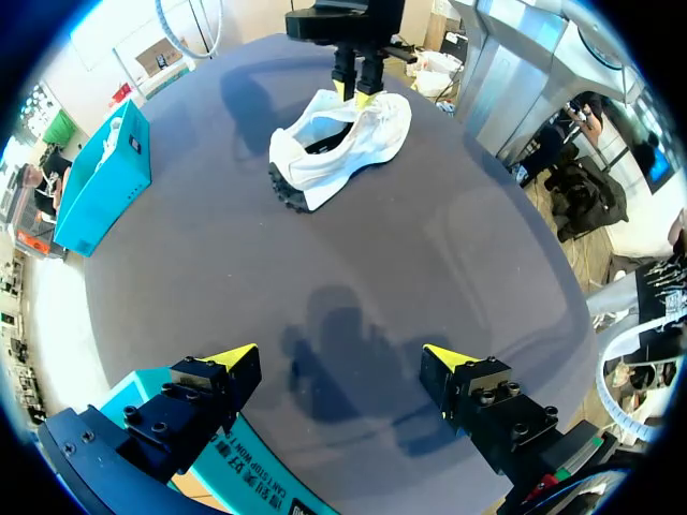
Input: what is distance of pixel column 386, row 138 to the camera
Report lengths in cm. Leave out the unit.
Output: 30.6
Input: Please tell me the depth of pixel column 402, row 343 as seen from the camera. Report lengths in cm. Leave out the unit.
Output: 27.3
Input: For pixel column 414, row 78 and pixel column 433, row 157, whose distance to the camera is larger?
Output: pixel column 414, row 78
